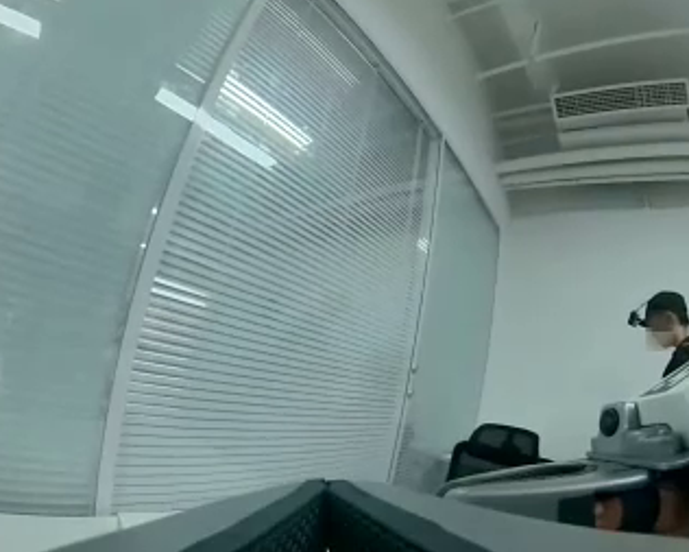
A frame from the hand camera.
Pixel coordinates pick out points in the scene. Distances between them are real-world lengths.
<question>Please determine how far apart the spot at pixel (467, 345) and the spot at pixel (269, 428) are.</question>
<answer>127.7 cm.</answer>
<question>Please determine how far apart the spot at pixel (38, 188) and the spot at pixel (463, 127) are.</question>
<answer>189.0 cm.</answer>
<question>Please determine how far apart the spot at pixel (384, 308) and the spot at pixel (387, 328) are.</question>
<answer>7.1 cm.</answer>
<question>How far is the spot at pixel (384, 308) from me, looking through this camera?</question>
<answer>112.8 cm.</answer>
